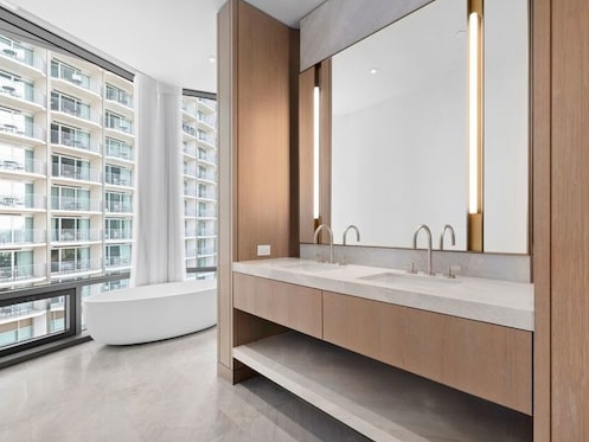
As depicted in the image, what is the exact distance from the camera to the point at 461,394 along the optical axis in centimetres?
168

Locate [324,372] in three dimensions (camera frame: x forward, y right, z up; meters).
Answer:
(1.97, 0.18, -0.90)

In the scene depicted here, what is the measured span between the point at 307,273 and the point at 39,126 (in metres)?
2.79

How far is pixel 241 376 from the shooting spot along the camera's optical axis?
2442 millimetres

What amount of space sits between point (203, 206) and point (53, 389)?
2.57 m

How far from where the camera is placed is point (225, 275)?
99.0 inches

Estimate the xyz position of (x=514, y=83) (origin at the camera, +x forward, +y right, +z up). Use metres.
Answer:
(1.60, 1.05, 0.65)

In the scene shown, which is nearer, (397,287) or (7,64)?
(397,287)

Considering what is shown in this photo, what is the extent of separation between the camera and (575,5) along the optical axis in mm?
921

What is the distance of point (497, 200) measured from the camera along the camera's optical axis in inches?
65.8

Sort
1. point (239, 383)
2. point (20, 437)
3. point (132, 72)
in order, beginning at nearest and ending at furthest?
point (20, 437) < point (239, 383) < point (132, 72)

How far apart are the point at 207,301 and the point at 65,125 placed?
7.13ft

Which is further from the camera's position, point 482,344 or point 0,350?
point 0,350

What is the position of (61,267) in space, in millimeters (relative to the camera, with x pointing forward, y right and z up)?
(3145, -2177, -434)

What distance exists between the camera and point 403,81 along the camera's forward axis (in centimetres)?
208

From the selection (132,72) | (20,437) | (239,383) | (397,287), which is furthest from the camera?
(132,72)

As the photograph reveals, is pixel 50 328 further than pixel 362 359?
Yes

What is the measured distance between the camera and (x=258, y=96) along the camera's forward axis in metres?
2.57

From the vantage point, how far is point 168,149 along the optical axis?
3989mm

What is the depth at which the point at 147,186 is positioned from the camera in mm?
3765

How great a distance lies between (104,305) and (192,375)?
42.2 inches

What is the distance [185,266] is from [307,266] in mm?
2326

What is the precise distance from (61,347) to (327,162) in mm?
2879
